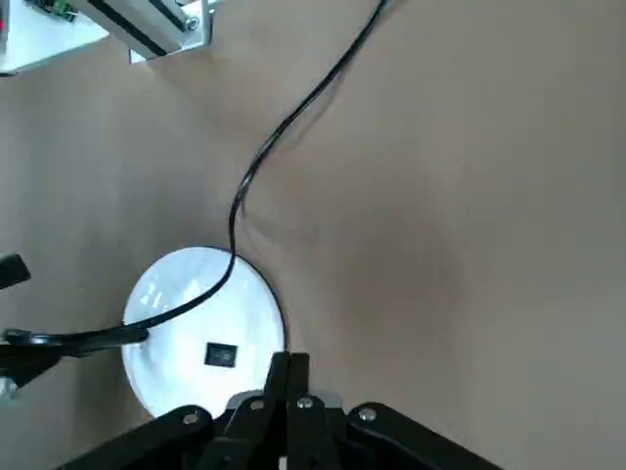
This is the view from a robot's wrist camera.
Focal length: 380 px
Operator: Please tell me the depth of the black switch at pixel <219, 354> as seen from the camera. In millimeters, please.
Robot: approximately 275 mm
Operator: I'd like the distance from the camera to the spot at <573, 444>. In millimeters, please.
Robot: approximately 209 mm
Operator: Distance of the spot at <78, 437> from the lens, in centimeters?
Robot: approximately 31.7 cm
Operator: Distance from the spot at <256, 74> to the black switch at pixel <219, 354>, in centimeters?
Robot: approximately 21.6 cm
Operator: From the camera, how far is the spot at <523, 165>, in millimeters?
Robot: approximately 231 mm
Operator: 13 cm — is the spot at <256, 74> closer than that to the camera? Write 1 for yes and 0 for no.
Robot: 0
